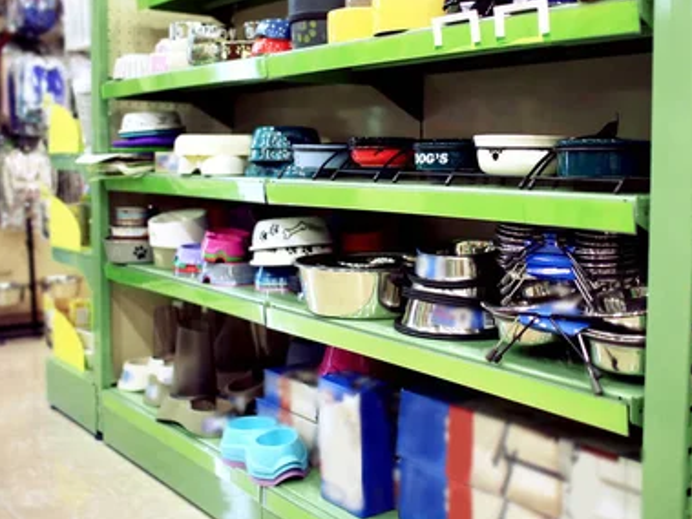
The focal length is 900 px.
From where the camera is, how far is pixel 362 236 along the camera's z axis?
282cm

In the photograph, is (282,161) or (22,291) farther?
(22,291)

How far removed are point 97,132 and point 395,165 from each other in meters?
1.73

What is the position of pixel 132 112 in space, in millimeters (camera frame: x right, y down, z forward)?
(-875, -604, 3778)

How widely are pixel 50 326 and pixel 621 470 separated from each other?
3.76m

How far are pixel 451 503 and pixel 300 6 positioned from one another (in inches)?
54.0

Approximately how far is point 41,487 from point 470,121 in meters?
1.98

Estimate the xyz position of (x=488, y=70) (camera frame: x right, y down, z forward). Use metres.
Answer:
(0.42, -0.55, 2.61)

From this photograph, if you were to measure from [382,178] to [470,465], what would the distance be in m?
0.79

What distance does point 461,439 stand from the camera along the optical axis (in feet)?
6.92

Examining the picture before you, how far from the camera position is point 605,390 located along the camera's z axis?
1.66 meters

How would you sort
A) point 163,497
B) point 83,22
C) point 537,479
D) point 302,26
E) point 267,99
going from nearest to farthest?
1. point 537,479
2. point 302,26
3. point 163,497
4. point 267,99
5. point 83,22

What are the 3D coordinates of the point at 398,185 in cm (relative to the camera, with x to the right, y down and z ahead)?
(13, -18, 219)

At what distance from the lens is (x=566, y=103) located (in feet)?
7.80

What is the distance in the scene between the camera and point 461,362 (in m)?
1.97

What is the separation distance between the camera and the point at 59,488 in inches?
128

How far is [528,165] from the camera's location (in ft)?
6.22

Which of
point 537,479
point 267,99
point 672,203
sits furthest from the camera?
point 267,99

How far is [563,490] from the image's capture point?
188 centimetres

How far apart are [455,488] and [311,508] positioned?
48 cm

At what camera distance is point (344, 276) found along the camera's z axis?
7.89 feet

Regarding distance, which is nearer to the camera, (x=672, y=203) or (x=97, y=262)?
(x=672, y=203)

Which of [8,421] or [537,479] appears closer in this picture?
[537,479]
